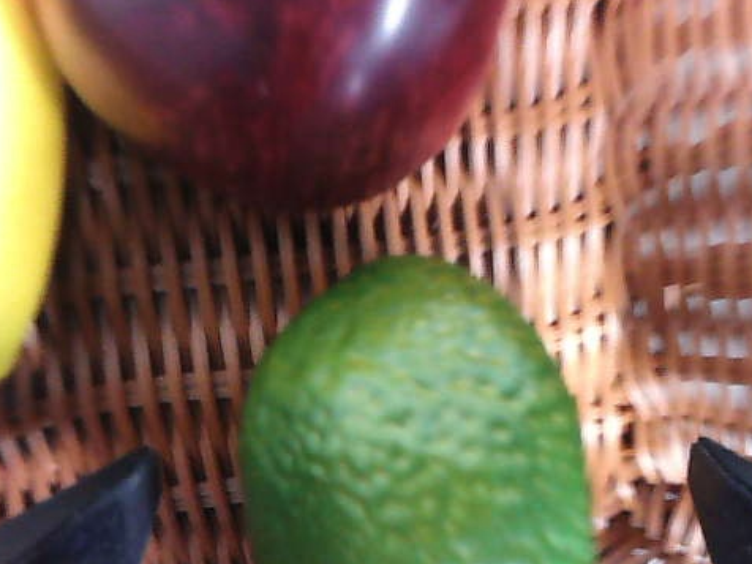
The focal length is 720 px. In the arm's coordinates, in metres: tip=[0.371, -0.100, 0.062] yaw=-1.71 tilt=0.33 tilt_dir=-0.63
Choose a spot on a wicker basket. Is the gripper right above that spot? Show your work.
Wicker basket: pixel (732, 195)
Spot straight below the gripper: (433, 461)
Gap right in the picture ~ 0.053 m
Gap up in the picture ~ 0.046 m
Picture right, in the arm's axes = (cos(yaw), sin(yaw)) = (cos(-1.71), sin(-1.71)) = (-0.139, -0.990)
Picture up, in the arm's axes = (-sin(yaw), cos(yaw)) = (0.990, -0.139)
Move = gap right * picture right + gap up * picture up = 0.053 * (-0.139, -0.990) + 0.046 * (0.990, -0.139) = (0.038, -0.059) m
Goal = tip + move = (0.371, -0.100) + (0.038, -0.059) = (0.409, -0.159) m
Distance to move = sqrt(0.038**2 + (-0.059)**2) = 0.070 m
Lined up (within 0.02 m)? 0.070 >= 0.02, so no
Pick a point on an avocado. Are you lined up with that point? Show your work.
Avocado: pixel (416, 496)
Spot straight below the gripper: (433, 461)
Gap right in the picture ~ -0.006 m
Gap up in the picture ~ 0.003 m
Picture right, in the arm's axes = (cos(yaw), sin(yaw)) = (cos(-1.71), sin(-1.71)) = (-0.139, -0.990)
Picture up, in the arm's axes = (-sin(yaw), cos(yaw)) = (0.990, -0.139)
Move = gap right * picture right + gap up * picture up = -0.006 * (-0.139, -0.990) + 0.003 * (0.990, -0.139) = (0.004, 0.006) m
Goal = tip + move = (0.371, -0.100) + (0.004, 0.006) = (0.375, -0.094) m
Distance to move = sqrt(0.004**2 + 0.006**2) = 0.007 m
Lined up (within 0.02 m)? 0.007 < 0.02, so yes
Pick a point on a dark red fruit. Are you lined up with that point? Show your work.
Dark red fruit: pixel (275, 38)
Spot straight below the gripper: (433, 461)
Gap right in the picture ~ -0.024 m
Gap up in the picture ~ 0.062 m
Picture right, in the arm's axes = (cos(yaw), sin(yaw)) = (cos(-1.71), sin(-1.71)) = (-0.139, -0.990)
Picture up, in the arm's axes = (-sin(yaw), cos(yaw)) = (0.990, -0.139)
Move = gap right * picture right + gap up * picture up = -0.024 * (-0.139, -0.990) + 0.062 * (0.990, -0.139) = (0.065, 0.015) m
Goal = tip + move = (0.371, -0.100) + (0.065, 0.015) = (0.436, -0.085) m
Distance to move = sqrt(0.065**2 + 0.015**2) = 0.067 m
Lined up (within 0.02 m)? 0.067 >= 0.02, so no
